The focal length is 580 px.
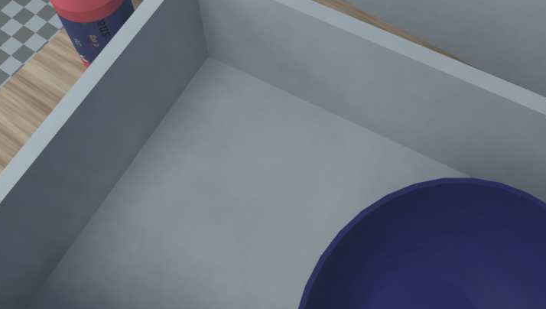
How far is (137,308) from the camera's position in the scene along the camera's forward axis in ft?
1.443

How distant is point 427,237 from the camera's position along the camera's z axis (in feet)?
1.172

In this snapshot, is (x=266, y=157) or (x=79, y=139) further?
(x=266, y=157)

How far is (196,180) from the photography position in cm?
48.5

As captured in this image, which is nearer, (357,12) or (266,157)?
(266,157)

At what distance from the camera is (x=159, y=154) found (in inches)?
19.53

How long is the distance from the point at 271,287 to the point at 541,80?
0.539 m

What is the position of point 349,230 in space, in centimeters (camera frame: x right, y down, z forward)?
(4.0, 4.0, 30.1)

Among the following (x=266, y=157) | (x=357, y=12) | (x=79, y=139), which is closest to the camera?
(x=79, y=139)

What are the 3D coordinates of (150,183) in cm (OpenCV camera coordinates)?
(-10.3, 2.4, 48.5)

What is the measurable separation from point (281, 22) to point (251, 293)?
0.208m

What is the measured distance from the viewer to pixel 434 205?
13.28 inches

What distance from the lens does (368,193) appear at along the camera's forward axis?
0.479 metres

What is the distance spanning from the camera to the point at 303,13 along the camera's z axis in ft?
1.361

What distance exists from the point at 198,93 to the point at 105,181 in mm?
117

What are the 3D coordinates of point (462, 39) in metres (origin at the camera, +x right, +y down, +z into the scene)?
(0.267, -0.162, 0.812)

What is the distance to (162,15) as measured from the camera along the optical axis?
0.429 m

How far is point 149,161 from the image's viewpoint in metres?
0.494

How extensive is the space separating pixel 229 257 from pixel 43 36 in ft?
3.473

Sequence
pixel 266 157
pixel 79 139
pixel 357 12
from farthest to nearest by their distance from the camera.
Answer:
1. pixel 357 12
2. pixel 266 157
3. pixel 79 139

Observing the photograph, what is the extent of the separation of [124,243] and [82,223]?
0.037 metres

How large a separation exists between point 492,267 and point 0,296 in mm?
329
